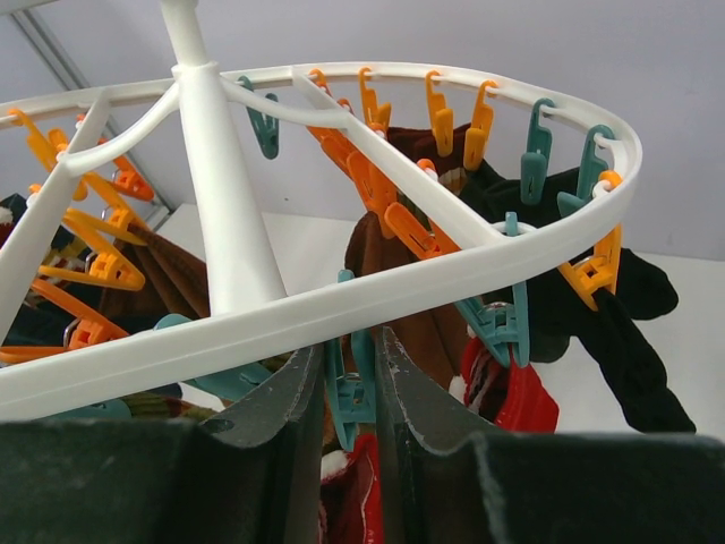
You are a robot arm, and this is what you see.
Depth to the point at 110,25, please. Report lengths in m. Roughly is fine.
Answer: 0.63 m.
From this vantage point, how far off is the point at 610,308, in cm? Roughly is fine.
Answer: 21 cm.
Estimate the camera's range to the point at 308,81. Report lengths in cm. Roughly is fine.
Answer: 28 cm.
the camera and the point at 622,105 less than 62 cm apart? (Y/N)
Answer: Y.
